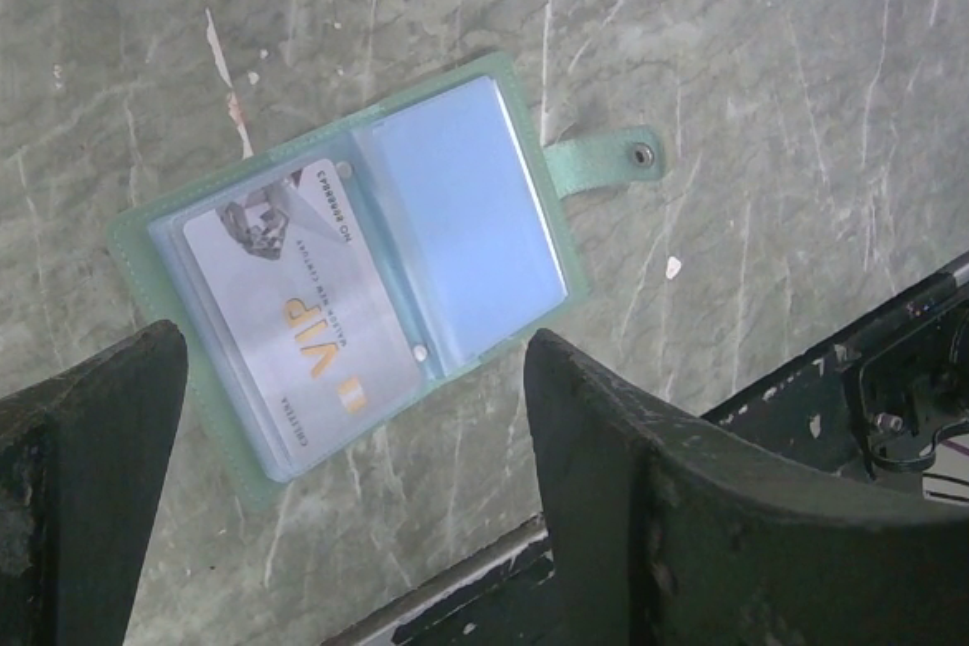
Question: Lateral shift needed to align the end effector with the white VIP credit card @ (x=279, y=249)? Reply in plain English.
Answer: With respect to the gripper tips, the lateral displacement of the white VIP credit card is 27 mm to the left.

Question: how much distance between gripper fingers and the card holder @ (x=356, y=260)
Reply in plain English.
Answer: The card holder sits 91 mm from the gripper's fingertips.

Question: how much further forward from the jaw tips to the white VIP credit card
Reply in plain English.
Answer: Counting only the direction the gripper points, the white VIP credit card is ahead of the jaw tips by 62 mm.

